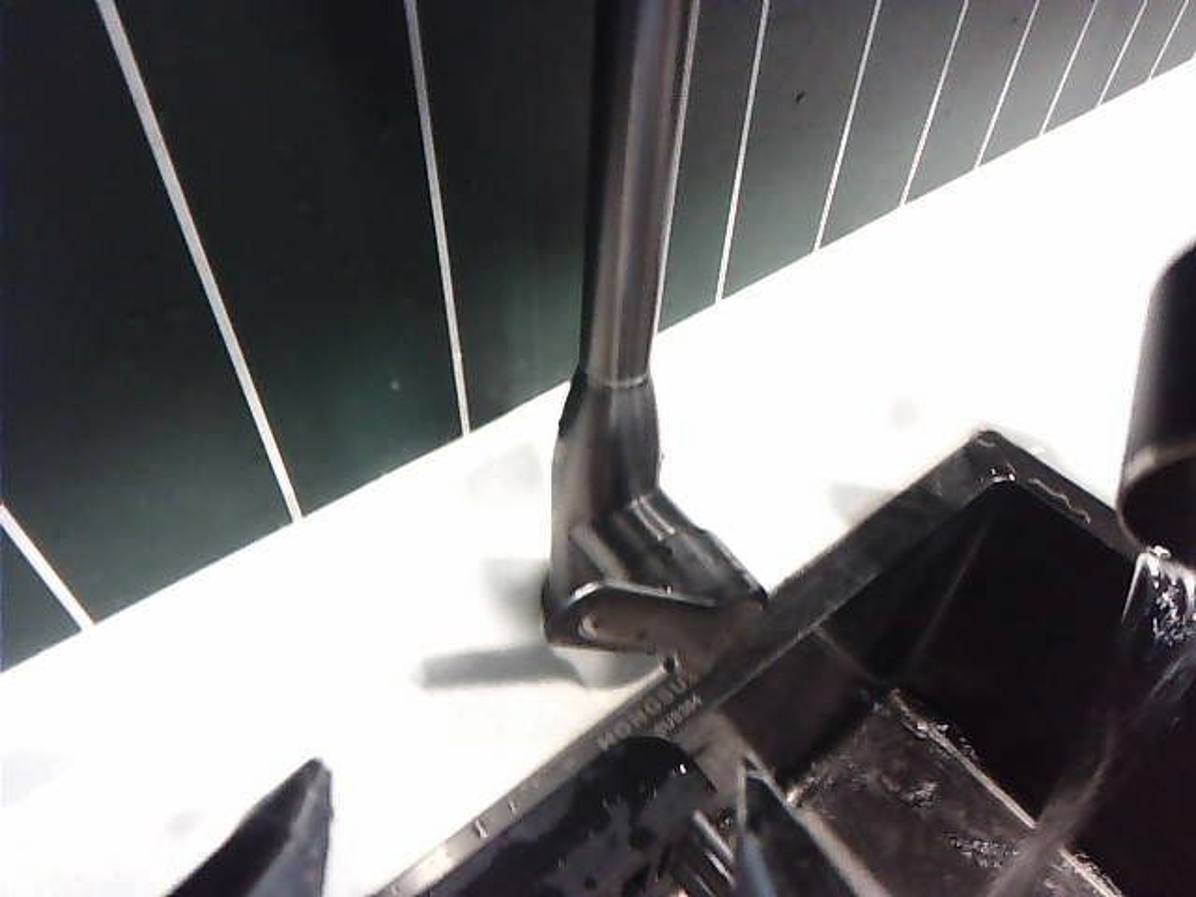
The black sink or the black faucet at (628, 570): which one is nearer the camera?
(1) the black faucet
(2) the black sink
1
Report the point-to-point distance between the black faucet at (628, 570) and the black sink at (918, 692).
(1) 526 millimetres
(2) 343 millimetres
2
